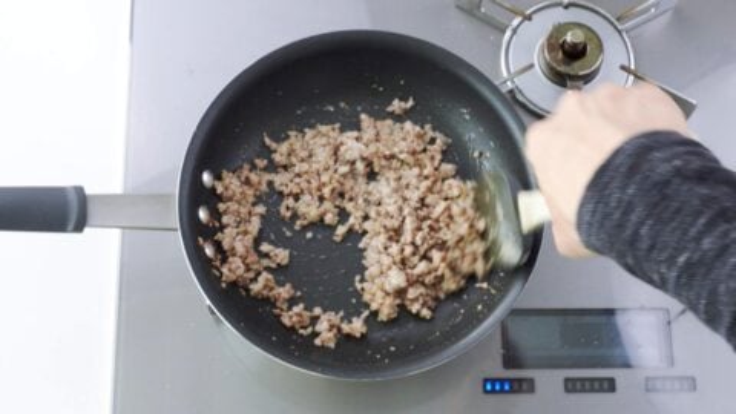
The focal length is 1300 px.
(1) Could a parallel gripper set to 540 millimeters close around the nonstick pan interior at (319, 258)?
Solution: yes
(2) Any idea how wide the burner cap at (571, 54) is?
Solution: It measures about 49 millimeters.
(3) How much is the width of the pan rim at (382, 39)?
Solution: I'd estimate 261 millimeters.
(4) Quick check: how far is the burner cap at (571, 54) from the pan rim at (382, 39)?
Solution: The distance is about 144 millimeters.
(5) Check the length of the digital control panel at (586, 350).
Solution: Approximately 126 millimeters.
